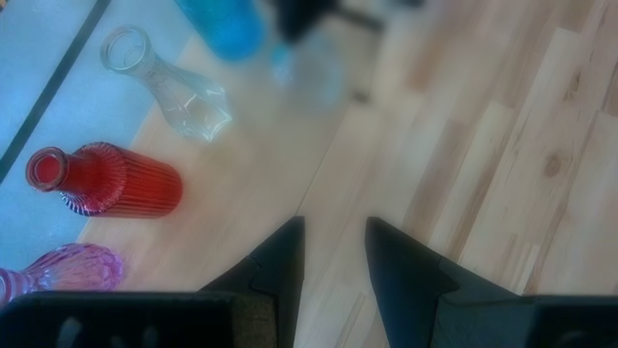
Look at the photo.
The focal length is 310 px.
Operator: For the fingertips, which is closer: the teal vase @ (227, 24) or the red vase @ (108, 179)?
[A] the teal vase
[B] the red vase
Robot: B
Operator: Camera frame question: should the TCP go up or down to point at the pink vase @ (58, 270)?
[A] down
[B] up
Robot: A
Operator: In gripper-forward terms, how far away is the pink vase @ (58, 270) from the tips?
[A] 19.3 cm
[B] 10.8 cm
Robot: B
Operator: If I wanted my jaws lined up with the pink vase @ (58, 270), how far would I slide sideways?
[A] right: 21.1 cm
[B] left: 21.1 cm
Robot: B
